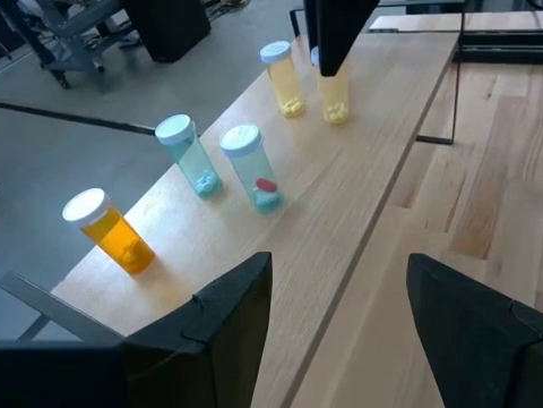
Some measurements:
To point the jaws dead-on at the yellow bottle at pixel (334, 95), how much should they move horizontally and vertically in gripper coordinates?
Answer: 0.2 inches to the right, then 1.5 inches up
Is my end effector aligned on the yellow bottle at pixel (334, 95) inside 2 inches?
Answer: yes
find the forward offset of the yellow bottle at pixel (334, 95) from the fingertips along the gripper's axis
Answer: 8.6 inches
